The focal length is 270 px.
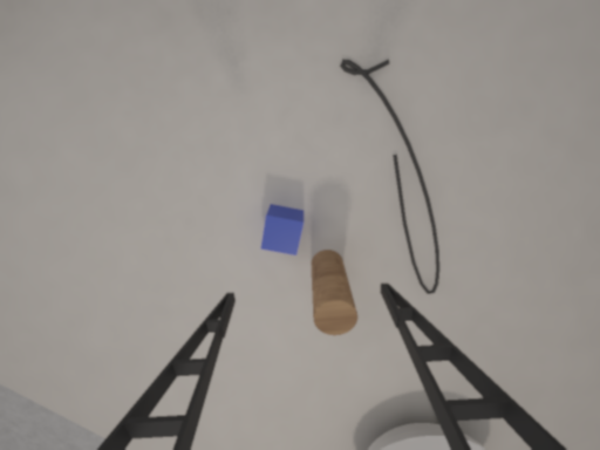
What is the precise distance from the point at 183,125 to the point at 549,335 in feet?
1.493

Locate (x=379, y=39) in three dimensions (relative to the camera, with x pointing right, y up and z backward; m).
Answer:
(0.061, 0.144, -0.208)

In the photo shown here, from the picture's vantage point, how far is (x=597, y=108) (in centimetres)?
22.4

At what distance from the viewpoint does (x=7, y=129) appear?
0.237 m

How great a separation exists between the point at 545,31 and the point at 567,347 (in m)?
0.342

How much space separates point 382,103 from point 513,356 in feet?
1.114

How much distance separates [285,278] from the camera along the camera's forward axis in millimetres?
290

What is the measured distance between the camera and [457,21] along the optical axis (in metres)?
0.203

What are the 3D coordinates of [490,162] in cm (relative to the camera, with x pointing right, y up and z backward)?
(17.1, 5.6, -24.1)

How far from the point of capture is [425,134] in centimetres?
23.3

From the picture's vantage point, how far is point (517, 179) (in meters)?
0.247

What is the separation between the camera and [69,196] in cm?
25.9

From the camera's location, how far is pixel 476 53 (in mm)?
211

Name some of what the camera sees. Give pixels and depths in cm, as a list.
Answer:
- block (283, 230): 23.3 cm
- cylinder (332, 294): 20.5 cm

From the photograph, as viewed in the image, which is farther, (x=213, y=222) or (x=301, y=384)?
(x=301, y=384)

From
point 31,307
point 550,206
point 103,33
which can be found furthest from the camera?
point 31,307

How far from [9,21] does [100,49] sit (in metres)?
0.068

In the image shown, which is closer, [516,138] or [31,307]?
[516,138]
